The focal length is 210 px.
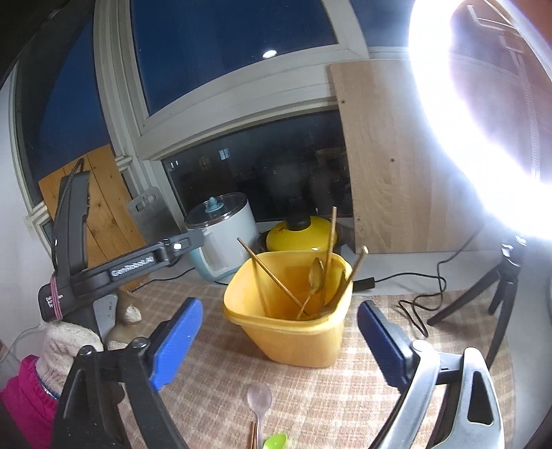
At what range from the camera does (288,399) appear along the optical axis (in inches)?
9.39

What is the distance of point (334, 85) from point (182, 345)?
44.4 centimetres

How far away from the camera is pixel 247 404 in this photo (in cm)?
24.0

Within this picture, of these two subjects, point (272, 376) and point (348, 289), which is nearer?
point (348, 289)

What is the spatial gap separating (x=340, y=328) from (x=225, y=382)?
0.208 m

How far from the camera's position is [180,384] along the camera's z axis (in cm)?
27.9

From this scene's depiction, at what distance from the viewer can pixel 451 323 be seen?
9.69 inches

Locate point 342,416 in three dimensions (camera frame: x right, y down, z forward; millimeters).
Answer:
(85, 230, 197)

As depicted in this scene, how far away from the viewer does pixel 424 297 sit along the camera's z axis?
0.312m

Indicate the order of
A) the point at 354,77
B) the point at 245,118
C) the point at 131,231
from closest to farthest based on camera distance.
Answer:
the point at 354,77
the point at 245,118
the point at 131,231

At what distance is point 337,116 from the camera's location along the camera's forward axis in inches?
16.62

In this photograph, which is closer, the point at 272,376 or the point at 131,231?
the point at 272,376

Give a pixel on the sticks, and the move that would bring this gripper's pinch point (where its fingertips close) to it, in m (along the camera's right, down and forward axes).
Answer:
(273,276), offset (-0.008, 0.014, 0.165)

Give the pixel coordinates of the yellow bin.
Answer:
(293, 332)

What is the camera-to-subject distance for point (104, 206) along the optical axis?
469 millimetres

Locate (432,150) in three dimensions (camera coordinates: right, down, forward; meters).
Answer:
(0.300, -0.174, 0.305)

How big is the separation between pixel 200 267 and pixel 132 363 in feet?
1.351

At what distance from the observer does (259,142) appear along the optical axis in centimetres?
52.1

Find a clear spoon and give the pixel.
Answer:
(259, 404)

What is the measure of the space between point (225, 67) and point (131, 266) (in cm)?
51.6
